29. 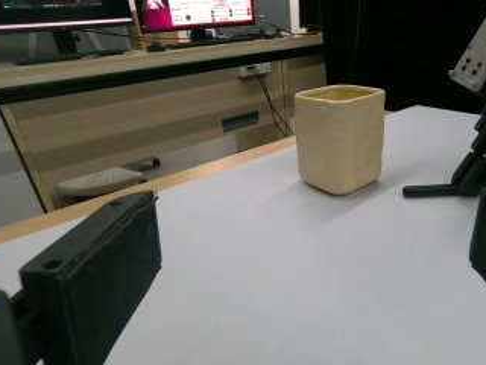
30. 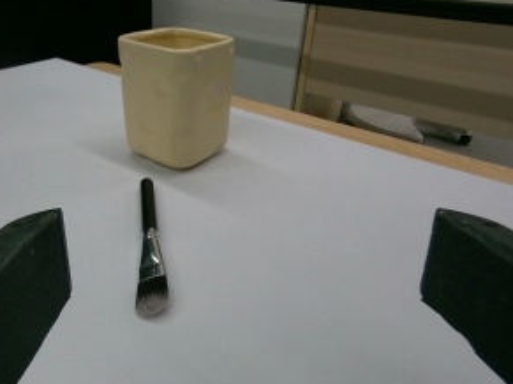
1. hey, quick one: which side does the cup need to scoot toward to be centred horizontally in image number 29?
left
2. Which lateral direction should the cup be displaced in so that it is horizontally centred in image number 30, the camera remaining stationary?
right
